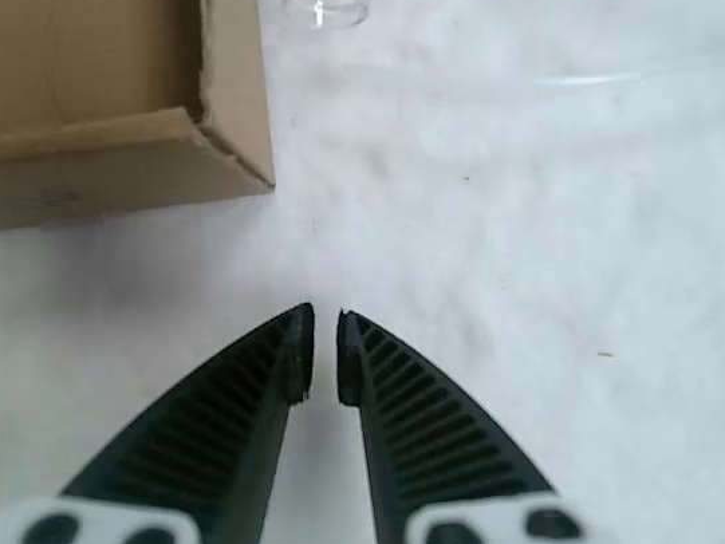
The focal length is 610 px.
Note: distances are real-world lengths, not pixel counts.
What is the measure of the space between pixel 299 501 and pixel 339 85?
11.2 centimetres

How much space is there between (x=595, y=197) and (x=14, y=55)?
6.16 inches

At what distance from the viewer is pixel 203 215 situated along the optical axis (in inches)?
6.63

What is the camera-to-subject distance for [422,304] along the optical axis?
0.164 m

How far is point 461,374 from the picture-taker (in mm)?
163

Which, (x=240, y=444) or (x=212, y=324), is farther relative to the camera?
(x=212, y=324)

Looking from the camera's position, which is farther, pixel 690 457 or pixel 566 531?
pixel 690 457

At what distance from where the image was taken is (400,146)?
166 mm

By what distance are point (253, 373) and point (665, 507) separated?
111 mm

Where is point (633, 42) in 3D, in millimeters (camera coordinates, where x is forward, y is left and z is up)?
(158, -69, 59)

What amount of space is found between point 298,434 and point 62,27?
4.87 inches

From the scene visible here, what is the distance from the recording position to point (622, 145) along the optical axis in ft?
0.522

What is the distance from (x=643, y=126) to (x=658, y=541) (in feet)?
0.340

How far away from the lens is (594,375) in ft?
0.520

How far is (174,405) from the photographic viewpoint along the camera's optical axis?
4.01 inches

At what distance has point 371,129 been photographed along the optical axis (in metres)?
0.165

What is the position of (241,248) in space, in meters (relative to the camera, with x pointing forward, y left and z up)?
(0.167, 0.034, 0.007)

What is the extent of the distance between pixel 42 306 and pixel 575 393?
14.8 centimetres

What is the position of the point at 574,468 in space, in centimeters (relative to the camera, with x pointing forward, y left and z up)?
(15.7, -5.3, -4.9)

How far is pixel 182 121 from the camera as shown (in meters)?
0.096

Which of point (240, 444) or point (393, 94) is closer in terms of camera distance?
point (240, 444)
